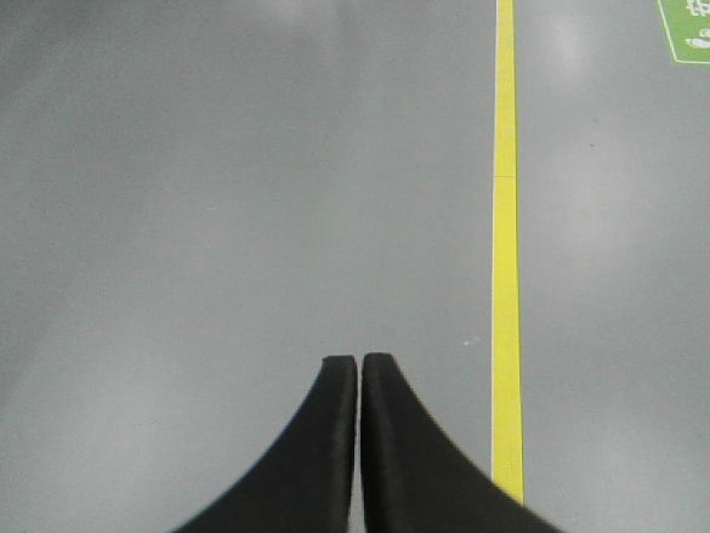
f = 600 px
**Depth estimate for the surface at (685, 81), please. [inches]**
About 67.9 inches from the camera.

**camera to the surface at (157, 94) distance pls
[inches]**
It's 71.6 inches away.

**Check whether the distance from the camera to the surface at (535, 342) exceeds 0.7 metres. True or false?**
True.

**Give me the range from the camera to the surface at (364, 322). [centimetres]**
Looks like 129.6 centimetres.

